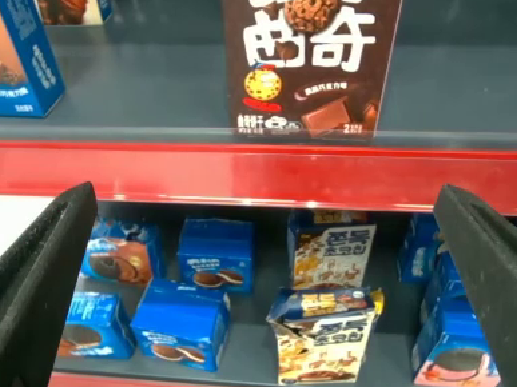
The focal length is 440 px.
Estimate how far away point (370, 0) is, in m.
0.21
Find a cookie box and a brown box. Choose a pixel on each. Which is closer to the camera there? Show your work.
Cookie box: at (182, 319), depth ~ 54.2 cm
Brown box: at (309, 26), depth ~ 22.6 cm
Compare the depths: 22.6 < 54.2
Closer to the camera: brown box
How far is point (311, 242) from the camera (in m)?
0.56
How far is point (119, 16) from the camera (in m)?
0.42
